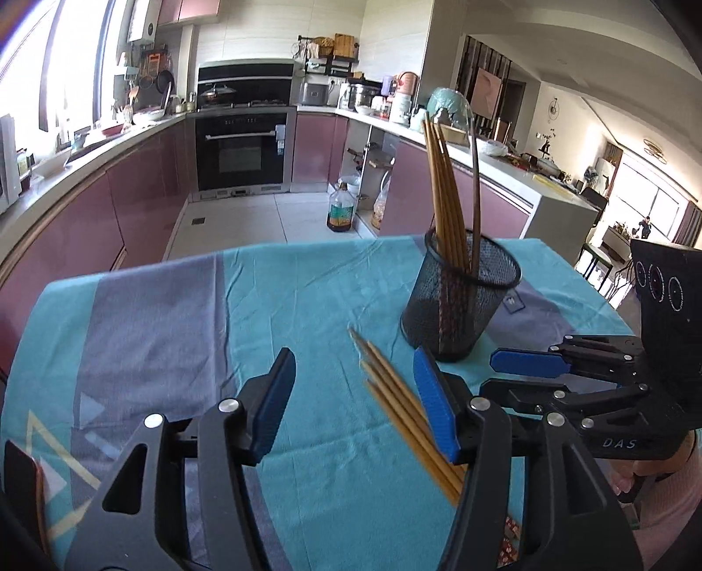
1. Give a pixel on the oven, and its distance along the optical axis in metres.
(241, 149), 1.9 meters
